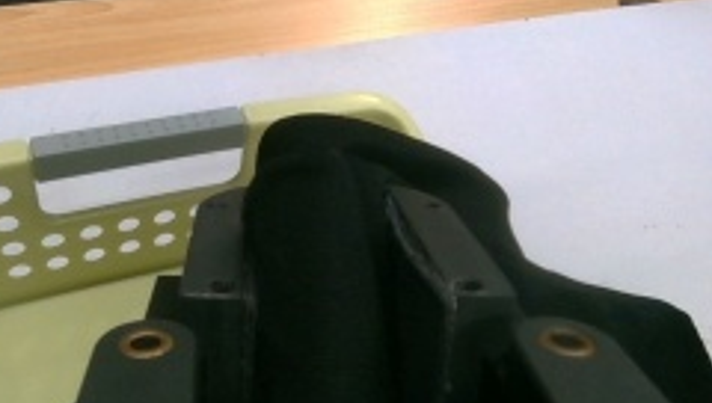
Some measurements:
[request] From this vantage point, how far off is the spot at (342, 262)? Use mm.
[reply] 96 mm.
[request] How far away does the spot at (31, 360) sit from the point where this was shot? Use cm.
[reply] 24.1 cm.
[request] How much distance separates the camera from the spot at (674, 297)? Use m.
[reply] 0.356 m.
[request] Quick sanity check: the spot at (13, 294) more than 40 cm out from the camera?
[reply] No.
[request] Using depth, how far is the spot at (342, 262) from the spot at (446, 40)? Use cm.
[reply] 36.7 cm.
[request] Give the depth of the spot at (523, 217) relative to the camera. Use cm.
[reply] 36.3 cm.
